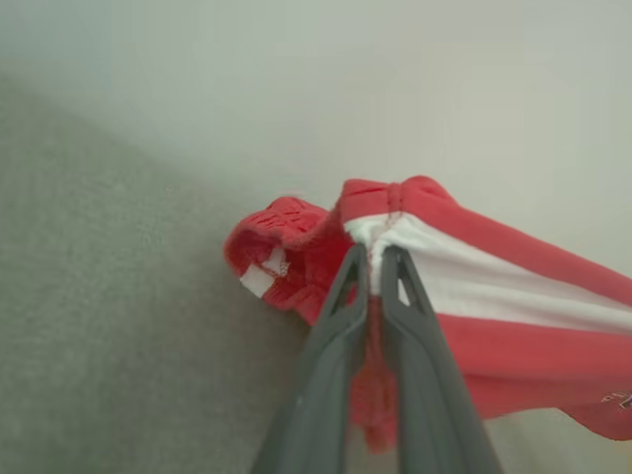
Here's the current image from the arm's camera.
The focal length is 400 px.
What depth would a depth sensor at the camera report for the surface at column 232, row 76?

0.380 meters.

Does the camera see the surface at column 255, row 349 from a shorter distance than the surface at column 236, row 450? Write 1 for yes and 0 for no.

0

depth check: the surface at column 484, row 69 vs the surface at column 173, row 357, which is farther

The surface at column 484, row 69.

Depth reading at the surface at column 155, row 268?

0.223 meters.

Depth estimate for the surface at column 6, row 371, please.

0.145 meters.

